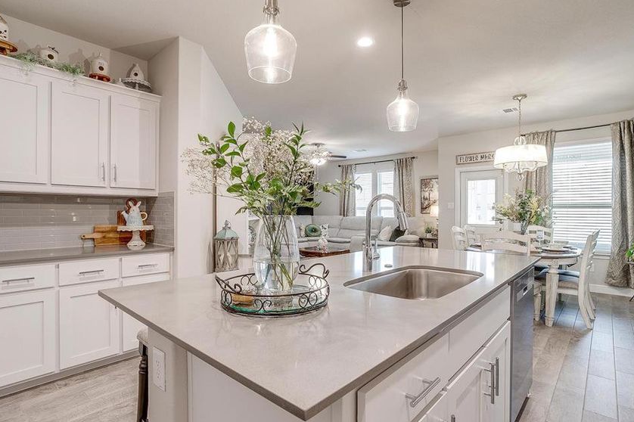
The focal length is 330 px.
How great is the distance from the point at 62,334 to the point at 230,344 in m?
2.31

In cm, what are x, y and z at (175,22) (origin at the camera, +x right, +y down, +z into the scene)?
(-113, -151, 264)

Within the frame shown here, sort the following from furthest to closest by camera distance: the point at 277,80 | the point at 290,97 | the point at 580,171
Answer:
the point at 580,171 → the point at 290,97 → the point at 277,80

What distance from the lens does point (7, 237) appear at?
258cm

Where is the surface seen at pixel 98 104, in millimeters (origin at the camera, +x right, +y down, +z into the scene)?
(-1831, -891, 2756)

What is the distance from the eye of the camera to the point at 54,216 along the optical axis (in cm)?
282

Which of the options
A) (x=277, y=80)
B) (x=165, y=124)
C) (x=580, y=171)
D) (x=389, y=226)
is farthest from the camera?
(x=389, y=226)

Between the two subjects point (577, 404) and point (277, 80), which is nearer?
point (277, 80)

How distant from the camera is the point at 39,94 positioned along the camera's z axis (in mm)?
2458

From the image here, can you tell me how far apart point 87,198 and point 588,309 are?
516cm

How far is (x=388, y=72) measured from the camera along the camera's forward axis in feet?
11.9

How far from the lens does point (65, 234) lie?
2.87m

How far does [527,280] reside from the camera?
6.50 ft

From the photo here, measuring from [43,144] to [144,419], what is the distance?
7.38 ft

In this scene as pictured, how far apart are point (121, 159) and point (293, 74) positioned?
1.95 meters

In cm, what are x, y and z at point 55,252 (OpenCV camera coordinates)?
(-204, 32, 255)

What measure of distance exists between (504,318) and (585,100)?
4385mm

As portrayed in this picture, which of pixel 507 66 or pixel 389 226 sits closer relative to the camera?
pixel 507 66

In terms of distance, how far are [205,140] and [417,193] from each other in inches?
306

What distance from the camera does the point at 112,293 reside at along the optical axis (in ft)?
4.09

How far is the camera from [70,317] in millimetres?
2387

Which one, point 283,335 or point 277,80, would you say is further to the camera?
point 277,80

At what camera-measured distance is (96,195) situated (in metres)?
2.89
